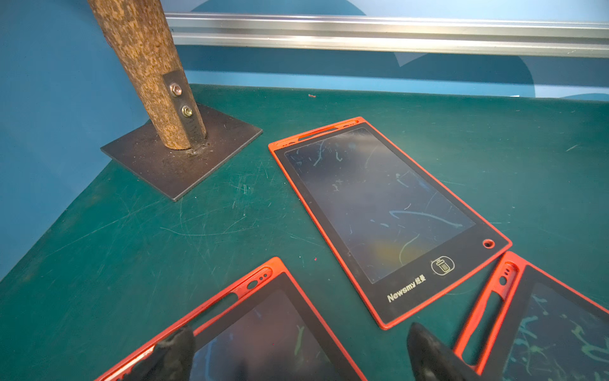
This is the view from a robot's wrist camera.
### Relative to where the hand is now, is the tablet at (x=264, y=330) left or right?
Left.

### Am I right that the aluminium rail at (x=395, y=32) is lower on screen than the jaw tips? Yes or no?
No.

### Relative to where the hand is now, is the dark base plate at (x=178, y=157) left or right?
Left.

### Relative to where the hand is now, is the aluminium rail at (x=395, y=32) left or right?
Right.

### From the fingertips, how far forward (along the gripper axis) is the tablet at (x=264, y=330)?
About 1.2 inches.

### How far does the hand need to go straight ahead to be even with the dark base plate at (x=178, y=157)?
About 7.2 inches.

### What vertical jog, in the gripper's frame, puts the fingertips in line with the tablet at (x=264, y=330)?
1.9 inches down.

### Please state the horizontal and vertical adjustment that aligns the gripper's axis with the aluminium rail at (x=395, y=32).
4.8 inches right, then 5.9 inches up.

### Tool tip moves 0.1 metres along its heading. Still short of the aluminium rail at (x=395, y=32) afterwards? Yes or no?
Yes.

